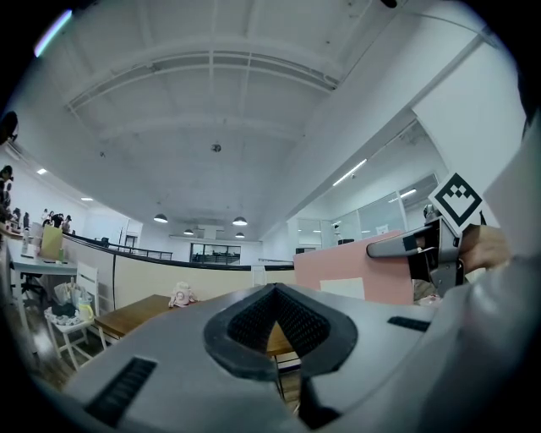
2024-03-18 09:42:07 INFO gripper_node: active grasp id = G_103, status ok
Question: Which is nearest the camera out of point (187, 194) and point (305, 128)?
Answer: Point (305, 128)

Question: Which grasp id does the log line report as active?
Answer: The active grasp id is G_103.

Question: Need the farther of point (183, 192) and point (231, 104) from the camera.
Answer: Point (183, 192)

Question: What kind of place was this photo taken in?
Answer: An indoor office or workshop

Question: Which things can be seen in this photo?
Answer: Gripper jaws, a pink panel, a black-and-white marker, a hand, a white chair, a wooden table, partitions, ceiling lamps

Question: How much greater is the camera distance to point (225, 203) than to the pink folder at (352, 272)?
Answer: 4.99 metres

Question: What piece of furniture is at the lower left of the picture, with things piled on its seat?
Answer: It is a white chair.

